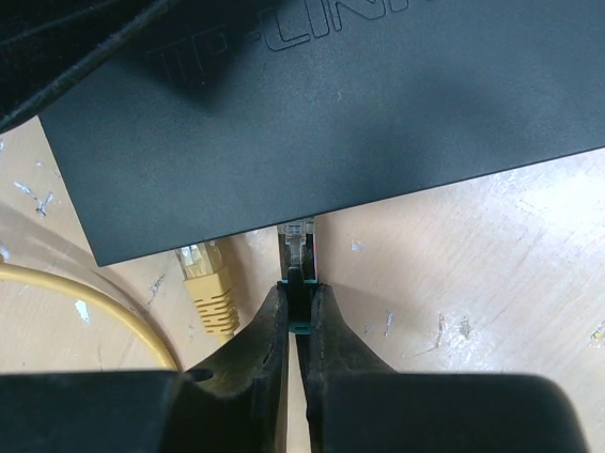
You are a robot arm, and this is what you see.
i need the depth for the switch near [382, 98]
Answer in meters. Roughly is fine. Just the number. 0.11
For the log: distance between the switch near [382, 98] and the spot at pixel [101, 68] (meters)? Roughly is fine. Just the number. 0.08
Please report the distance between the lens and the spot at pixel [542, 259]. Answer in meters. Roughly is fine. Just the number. 0.14
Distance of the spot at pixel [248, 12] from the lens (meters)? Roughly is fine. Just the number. 0.11
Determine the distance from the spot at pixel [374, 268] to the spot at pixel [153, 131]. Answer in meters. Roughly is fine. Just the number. 0.08
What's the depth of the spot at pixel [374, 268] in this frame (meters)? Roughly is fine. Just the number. 0.15
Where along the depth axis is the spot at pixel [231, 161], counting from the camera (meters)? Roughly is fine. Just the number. 0.12
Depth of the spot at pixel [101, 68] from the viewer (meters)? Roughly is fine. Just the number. 0.12
